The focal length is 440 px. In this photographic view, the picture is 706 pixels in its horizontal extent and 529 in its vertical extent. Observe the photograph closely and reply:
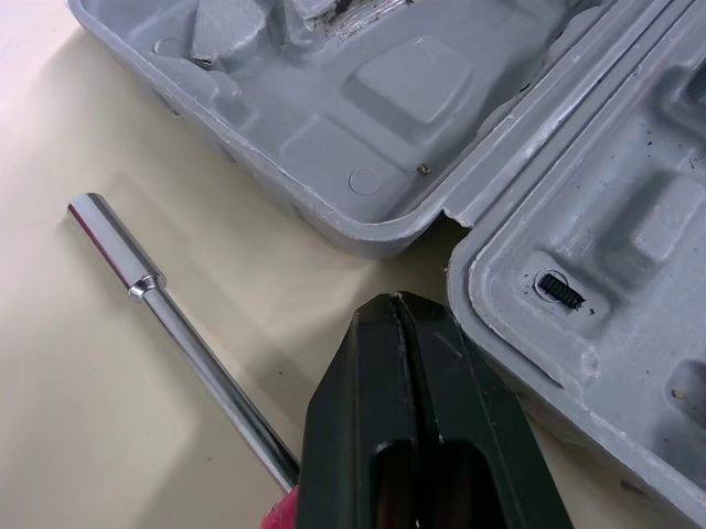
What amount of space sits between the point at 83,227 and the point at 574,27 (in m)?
0.145

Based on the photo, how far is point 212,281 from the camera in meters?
0.113

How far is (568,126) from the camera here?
0.332 feet

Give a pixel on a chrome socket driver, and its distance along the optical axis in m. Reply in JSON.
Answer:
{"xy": [167, 303], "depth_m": 0.106}

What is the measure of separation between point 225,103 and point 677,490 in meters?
0.135

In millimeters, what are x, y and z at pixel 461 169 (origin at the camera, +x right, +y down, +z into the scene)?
(22, -21, 94)

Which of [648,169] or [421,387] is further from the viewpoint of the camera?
[648,169]

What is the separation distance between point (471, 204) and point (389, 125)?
0.048m

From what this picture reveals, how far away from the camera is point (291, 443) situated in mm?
94

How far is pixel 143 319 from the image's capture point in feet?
0.361

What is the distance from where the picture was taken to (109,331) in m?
0.110

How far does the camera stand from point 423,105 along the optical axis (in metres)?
0.129

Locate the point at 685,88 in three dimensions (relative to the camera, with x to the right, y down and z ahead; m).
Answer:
(0.084, -0.046, 0.112)

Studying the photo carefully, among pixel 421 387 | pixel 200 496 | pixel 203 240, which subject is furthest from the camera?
pixel 203 240

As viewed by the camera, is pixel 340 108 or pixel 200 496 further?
pixel 340 108

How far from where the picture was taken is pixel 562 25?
135mm

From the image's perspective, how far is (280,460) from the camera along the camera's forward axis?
89mm

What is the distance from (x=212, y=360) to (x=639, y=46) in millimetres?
131
